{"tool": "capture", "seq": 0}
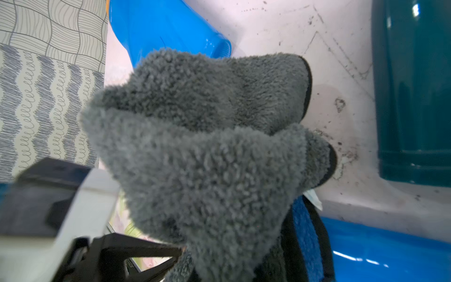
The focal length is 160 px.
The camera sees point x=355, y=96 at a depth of 0.129 metres.
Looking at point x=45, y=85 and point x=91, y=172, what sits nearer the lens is point x=91, y=172.
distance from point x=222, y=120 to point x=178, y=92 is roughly 0.021 metres
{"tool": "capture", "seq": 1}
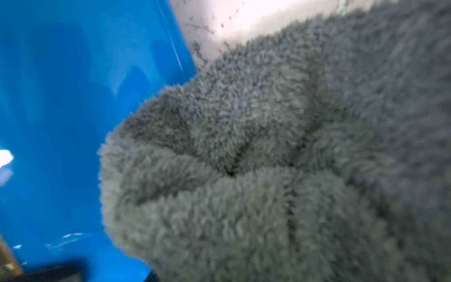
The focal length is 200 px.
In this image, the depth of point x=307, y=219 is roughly 0.070 metres.
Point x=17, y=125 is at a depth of 0.090 metres.
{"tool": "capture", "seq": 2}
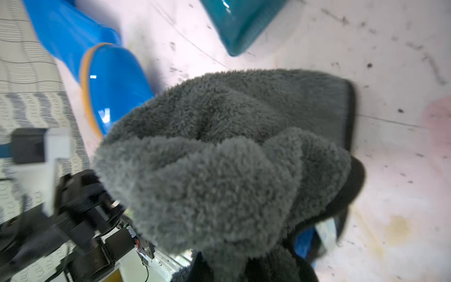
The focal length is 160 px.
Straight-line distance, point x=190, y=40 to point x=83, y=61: 0.129 metres.
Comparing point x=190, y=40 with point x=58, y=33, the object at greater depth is point x=58, y=33.
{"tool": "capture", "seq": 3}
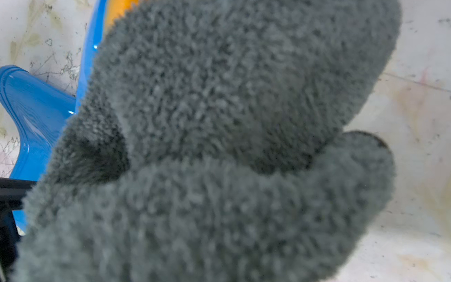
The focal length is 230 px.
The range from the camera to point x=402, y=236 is 0.131 metres.
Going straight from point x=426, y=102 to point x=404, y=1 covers 0.052 metres.
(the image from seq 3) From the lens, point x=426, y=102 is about 0.127 metres away.
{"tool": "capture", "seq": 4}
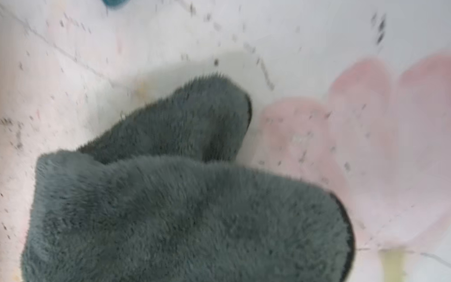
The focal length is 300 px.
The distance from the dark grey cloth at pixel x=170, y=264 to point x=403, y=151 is 0.151 metres.
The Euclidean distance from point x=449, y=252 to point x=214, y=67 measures 0.161 metres.
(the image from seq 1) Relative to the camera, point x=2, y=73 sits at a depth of 0.085 metres.
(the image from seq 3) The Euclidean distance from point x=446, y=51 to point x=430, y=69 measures 0.009 metres.
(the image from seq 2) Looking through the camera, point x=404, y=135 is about 0.100 metres away.
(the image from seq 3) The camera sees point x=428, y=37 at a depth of 0.127 metres.
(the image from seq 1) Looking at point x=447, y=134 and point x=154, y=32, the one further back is point x=154, y=32.
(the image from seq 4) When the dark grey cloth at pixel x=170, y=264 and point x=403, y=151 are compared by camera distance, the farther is point x=403, y=151.
